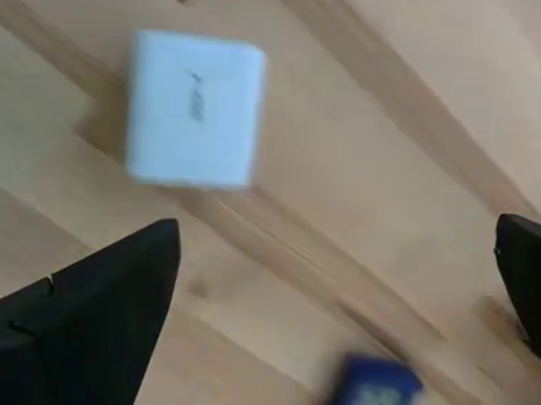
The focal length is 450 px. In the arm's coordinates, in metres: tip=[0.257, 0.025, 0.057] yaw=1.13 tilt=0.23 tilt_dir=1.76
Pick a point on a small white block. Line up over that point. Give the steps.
Small white block: at (199, 72)
Where the gripper would land: (298, 172)
Error right in the image ≈ -0.035 m
Error up in the image ≈ 0.039 m
Image right, in the arm's axes = (cos(yaw), sin(yaw)) = (cos(1.13), sin(1.13)) = (0.427, 0.904)
Image up, in the arm's axes = (-sin(yaw), cos(yaw)) = (-0.904, 0.427)
Move = error right × image right + error up × image up = -0.035 × (0.427, 0.904) + 0.039 × (-0.904, 0.427) = (-0.050, -0.015) m
Goal = tip + move = (0.257, 0.025) + (-0.050, -0.015) = (0.207, 0.010) m
Length of the move = √((-0.050)² + (-0.015)²) = 0.052 m
Lined up before moving (within 0.02 m)? 0.052 ≥ 0.02, so no
